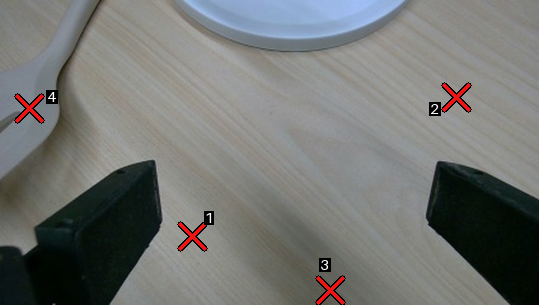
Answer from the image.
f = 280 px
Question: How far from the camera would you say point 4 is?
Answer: 15.1 centimeters

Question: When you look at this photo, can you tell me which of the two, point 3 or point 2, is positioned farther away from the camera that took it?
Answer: point 2

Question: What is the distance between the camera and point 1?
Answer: 15.4 centimeters

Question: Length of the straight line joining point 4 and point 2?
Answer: 25.5 centimeters

